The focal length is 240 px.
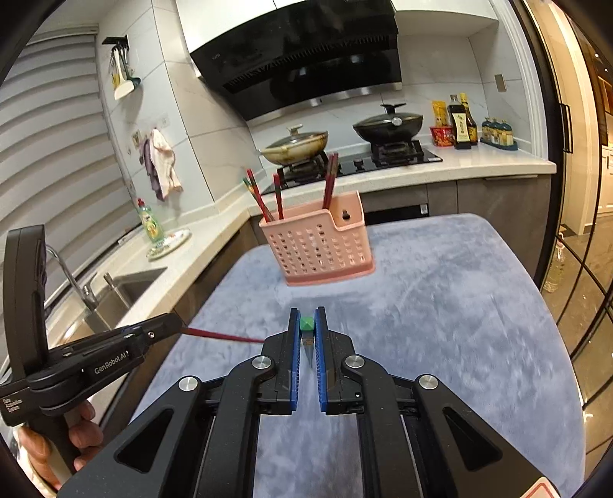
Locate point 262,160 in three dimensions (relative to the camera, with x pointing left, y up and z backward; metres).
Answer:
(0.282, 0.597, -1.363)

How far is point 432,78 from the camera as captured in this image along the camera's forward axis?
2.897 feet

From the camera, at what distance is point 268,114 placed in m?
1.134

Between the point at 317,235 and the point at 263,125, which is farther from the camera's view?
the point at 263,125

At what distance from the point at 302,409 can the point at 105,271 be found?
1.004m

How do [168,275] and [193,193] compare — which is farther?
[193,193]

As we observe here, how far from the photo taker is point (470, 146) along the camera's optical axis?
0.819 meters

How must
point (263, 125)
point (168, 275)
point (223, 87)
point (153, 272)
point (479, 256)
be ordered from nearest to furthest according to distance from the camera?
point (479, 256) < point (168, 275) < point (153, 272) < point (223, 87) < point (263, 125)

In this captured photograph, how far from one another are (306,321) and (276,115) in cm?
132.7

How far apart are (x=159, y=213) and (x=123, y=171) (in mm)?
336

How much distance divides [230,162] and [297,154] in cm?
36.2

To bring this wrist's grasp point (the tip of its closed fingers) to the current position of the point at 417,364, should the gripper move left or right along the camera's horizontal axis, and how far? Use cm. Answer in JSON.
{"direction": "right", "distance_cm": 13.6}

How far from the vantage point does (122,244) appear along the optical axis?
2.934 ft

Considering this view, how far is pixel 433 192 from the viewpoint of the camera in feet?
2.391

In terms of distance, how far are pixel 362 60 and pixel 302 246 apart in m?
1.026

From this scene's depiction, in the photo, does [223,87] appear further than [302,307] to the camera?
Yes

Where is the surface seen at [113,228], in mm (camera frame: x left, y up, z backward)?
(950, 144, -870)

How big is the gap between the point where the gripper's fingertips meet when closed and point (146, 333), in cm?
12.0

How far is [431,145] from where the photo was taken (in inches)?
40.51

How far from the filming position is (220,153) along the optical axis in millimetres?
978

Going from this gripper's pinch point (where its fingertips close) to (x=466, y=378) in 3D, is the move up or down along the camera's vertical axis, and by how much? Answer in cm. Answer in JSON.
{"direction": "down", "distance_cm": 10.6}

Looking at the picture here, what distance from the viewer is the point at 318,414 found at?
0.242 metres

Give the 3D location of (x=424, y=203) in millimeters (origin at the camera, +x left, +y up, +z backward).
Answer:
(-415, 193, -759)

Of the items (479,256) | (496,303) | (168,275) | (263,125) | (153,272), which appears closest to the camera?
(496,303)

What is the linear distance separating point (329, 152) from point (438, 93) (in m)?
0.747

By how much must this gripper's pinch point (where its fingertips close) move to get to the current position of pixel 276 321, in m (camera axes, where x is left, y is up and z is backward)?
(0.058, -0.077, -0.283)

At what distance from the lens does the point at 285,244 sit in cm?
43.8
